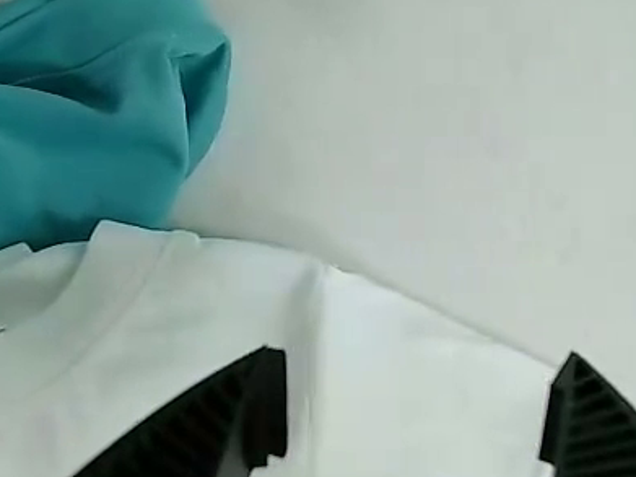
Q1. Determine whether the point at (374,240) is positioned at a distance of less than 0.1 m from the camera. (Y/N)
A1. N

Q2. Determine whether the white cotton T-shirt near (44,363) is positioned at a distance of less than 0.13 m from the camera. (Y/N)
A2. N

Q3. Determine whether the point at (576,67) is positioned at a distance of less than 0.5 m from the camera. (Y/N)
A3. Y

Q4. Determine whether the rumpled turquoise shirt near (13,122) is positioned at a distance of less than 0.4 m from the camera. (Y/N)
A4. Y

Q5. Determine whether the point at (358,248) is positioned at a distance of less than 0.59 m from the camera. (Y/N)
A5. Y

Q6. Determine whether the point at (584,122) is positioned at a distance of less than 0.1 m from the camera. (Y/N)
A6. N

